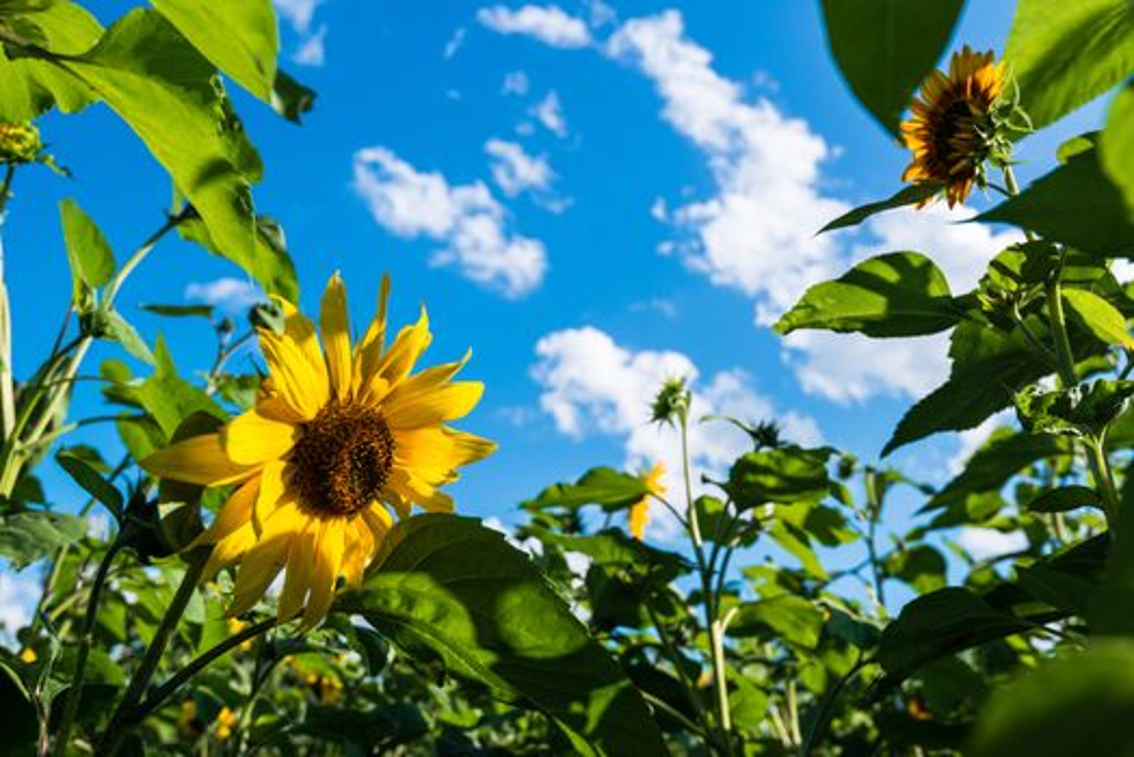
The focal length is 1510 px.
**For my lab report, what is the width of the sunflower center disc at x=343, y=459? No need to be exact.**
5 cm

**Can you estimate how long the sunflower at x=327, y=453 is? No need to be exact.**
17 cm

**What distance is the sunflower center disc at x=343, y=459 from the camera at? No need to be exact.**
74 cm

